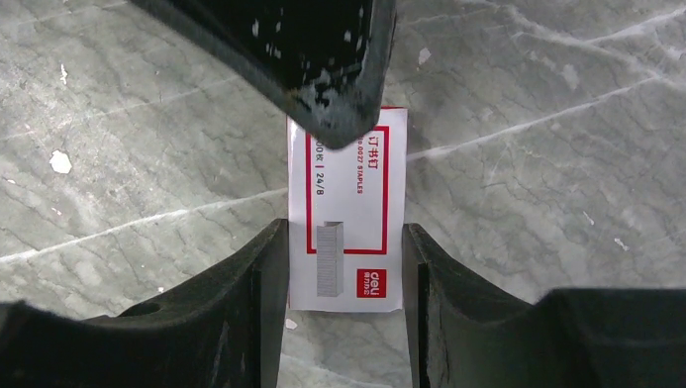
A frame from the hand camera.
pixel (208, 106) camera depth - 5.9 inches
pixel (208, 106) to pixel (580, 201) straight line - 5.5 inches
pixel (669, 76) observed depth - 5.9 inches
